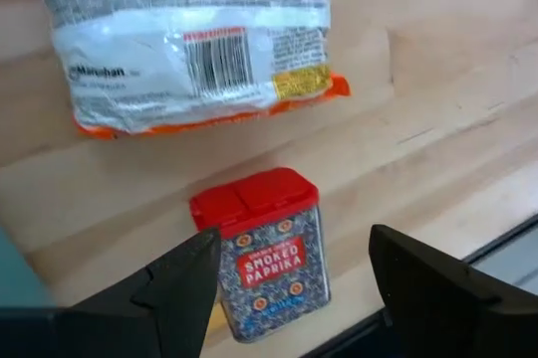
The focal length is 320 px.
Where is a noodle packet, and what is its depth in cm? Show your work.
Position in the image: (200, 60)
Opposite edges: (64, 69), (330, 69)
Size in pixels = 330 - 64 = 266 px
True size ~ 11.8 cm
Depth = focal length * true size / size in pixels = 320 * 11.8 / 266 = 14.2 cm
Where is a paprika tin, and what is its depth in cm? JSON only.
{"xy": [265, 250], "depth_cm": 17.0}
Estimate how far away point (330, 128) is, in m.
0.210
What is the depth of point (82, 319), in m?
0.039
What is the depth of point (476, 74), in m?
0.241
